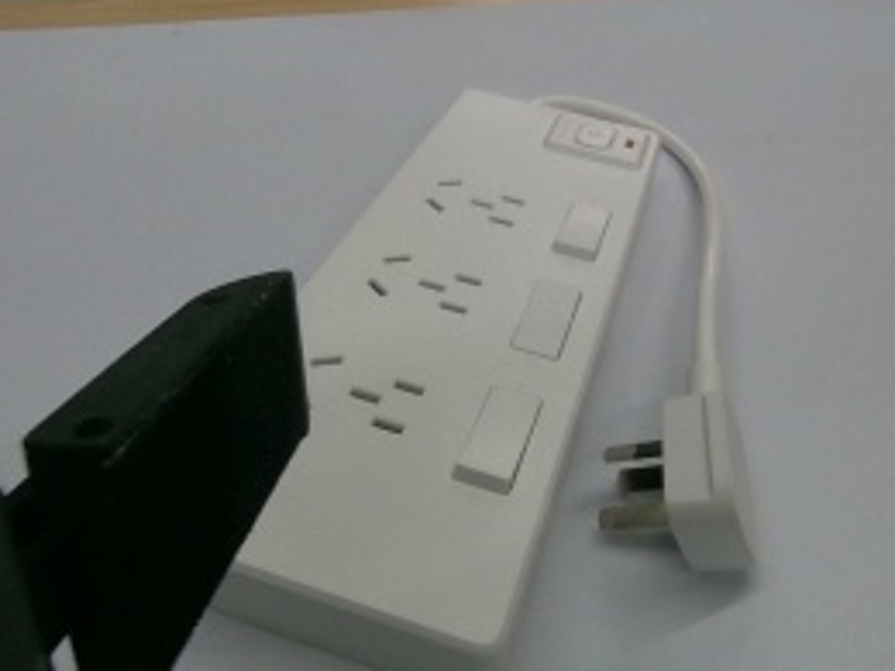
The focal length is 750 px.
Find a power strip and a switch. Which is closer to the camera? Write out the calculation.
Power strip: pixel (459, 294), depth ≈ 22.0 cm
Switch: pixel (497, 445), depth ≈ 17.9 cm
Comparison: 17.9 < 22.0
Closer: switch
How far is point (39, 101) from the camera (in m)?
0.315
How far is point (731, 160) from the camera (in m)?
0.342
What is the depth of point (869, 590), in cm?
18.9
